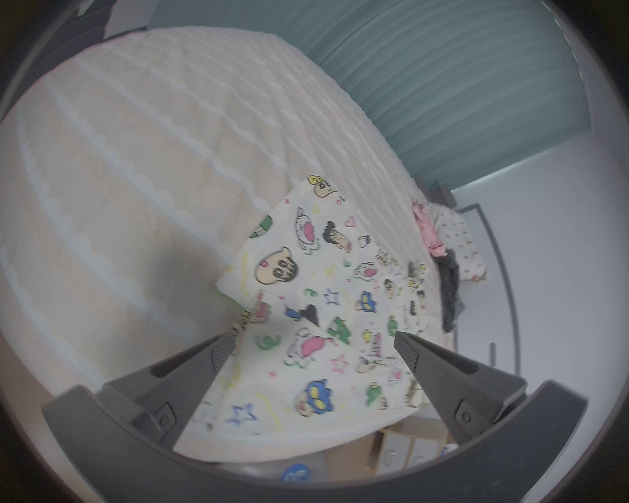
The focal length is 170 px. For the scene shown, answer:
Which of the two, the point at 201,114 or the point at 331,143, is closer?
the point at 201,114

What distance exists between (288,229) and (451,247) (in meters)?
1.241

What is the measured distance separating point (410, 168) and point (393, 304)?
163.1cm

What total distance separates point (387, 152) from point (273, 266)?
0.967m

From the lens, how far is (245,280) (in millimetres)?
153

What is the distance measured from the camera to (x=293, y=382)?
140mm

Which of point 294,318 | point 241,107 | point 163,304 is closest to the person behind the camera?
point 163,304

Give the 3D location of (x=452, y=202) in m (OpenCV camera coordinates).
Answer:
(1.331, -0.472, 1.321)

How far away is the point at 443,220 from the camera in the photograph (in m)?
1.088

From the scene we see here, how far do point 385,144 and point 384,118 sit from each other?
1.424 feet

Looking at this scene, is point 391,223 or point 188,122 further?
point 391,223

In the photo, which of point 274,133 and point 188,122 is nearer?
point 188,122

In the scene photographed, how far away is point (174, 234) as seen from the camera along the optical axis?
122 mm

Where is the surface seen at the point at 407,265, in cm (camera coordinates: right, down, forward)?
(28.0, 4.1, 47.3)

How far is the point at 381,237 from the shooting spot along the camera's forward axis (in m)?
0.396

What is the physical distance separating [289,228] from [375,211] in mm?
295

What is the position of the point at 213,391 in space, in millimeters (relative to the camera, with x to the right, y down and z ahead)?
(-82, 114, 100)

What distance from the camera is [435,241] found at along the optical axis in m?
0.748

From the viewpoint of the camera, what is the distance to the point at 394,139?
1182 millimetres

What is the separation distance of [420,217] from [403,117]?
3.017ft

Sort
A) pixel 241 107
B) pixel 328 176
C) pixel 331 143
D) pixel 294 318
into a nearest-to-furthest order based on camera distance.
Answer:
pixel 294 318 < pixel 241 107 < pixel 328 176 < pixel 331 143

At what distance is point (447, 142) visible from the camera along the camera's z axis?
104.8 cm

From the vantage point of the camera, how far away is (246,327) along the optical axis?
0.131 meters
